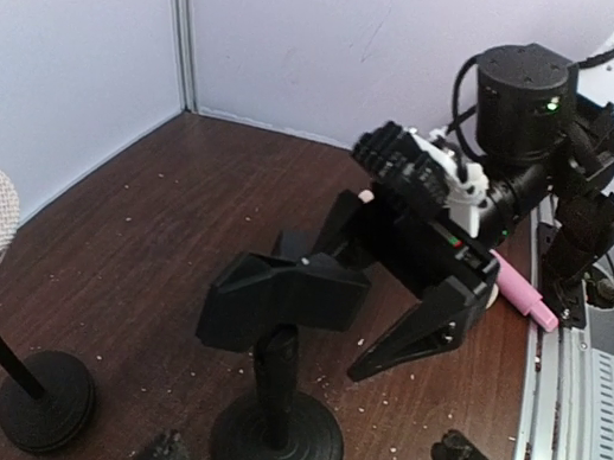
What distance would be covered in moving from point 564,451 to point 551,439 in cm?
2.0

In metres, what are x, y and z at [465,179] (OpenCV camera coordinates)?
(0.078, -0.025, 0.186)

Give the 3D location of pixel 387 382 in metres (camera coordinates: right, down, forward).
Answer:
(0.078, 0.147, 0.361)

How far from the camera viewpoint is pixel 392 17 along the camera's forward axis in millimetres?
588

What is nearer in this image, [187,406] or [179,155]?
[187,406]

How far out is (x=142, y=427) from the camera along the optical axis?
12.21 inches

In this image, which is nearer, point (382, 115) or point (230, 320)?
point (230, 320)

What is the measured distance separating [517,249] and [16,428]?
0.644 metres

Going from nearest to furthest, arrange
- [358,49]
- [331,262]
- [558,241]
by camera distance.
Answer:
[331,262], [558,241], [358,49]

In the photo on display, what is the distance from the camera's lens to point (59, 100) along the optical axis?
542mm

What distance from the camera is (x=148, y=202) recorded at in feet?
1.835

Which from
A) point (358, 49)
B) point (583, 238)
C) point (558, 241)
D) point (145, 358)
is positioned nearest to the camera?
point (145, 358)

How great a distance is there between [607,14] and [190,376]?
29.03 inches

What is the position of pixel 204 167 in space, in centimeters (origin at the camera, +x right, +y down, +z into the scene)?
(-16.8, -10.3, 63.6)

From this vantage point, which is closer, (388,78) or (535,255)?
(535,255)

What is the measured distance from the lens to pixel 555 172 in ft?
0.827

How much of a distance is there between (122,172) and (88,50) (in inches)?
8.81

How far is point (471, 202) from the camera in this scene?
0.666 ft

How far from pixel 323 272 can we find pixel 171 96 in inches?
30.12

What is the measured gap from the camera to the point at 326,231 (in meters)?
0.249

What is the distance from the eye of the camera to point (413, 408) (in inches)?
13.39

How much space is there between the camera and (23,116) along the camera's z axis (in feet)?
1.602

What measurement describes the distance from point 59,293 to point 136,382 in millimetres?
171
